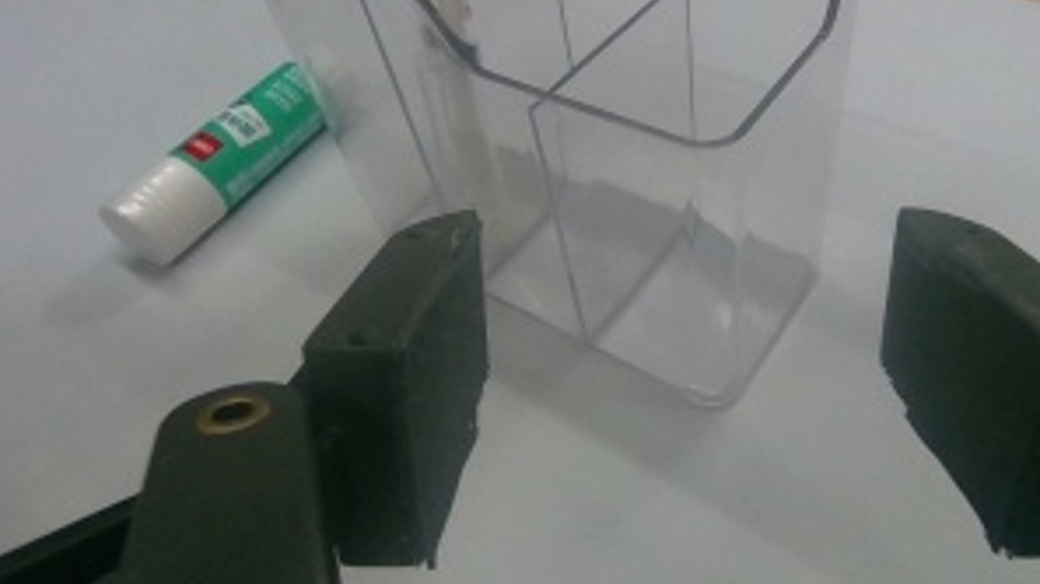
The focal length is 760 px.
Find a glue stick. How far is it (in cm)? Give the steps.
Pixel: (243, 141)
Edges: (192, 134), (246, 198)
Size in pixels = √((246 - 192)² + (198 - 134)²) = 84 px
True size ≈ 2.6 cm
Depth = focal length × true size / size in pixels = 760 × 2.6 / 84 = 23.5 cm
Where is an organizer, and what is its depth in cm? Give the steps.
Pixel: (632, 89)
Edges: (327, 94), (830, 161)
Size in pixels = √((830 - 327)² + (161 - 94)²) = 507 px
True size ≈ 12.5 cm
Depth = focal length × true size / size in pixels = 760 × 12.5 / 507 = 18.7 cm
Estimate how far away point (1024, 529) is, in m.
0.081
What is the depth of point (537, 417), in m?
0.198
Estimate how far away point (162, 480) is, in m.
0.063
